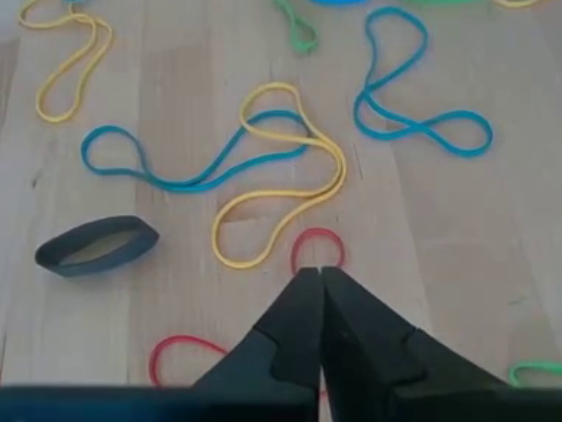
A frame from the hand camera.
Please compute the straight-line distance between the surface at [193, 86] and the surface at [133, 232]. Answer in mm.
About 104 mm apart.
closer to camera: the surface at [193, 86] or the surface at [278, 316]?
Should be the surface at [278, 316].
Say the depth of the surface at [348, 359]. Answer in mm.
It's 78 mm away.
